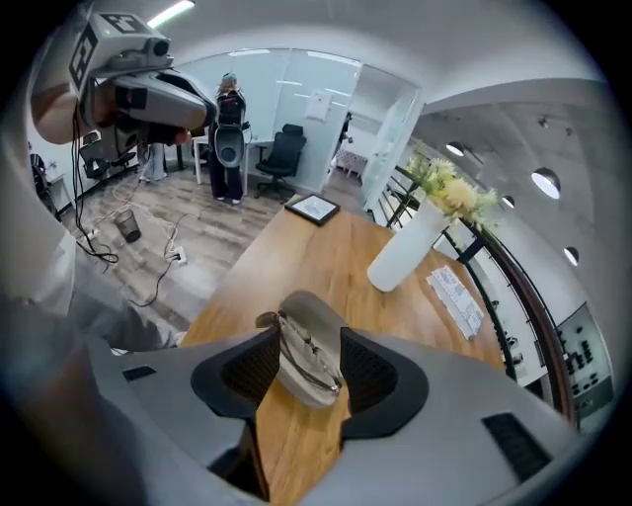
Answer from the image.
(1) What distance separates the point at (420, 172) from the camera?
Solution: I'd say 0.219 m.
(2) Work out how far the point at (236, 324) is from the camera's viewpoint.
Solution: Somewhere near 0.231 m.
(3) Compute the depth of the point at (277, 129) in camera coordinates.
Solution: Close to 2.085 m.
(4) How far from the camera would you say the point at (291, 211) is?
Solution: Its depth is about 0.524 m.
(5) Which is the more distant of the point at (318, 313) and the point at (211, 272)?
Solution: That's the point at (211, 272).
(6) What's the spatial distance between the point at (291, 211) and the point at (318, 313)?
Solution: Around 0.400 m.
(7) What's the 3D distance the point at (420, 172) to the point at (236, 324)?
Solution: Roughly 0.429 m.
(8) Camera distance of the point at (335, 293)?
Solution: The camera is 0.332 m from the point at (335, 293).
